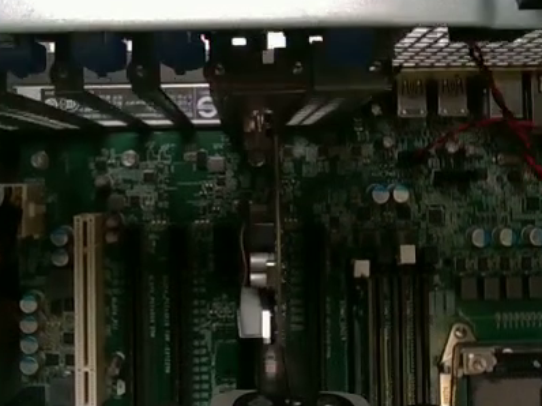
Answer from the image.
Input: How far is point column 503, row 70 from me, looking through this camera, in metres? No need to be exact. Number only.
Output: 0.22
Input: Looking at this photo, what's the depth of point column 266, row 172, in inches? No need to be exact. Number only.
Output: 10
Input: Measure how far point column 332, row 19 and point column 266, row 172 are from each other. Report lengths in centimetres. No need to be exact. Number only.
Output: 15
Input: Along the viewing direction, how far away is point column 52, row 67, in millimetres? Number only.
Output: 135
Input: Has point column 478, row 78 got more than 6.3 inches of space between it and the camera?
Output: yes
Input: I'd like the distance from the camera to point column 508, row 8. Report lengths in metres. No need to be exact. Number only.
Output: 0.10
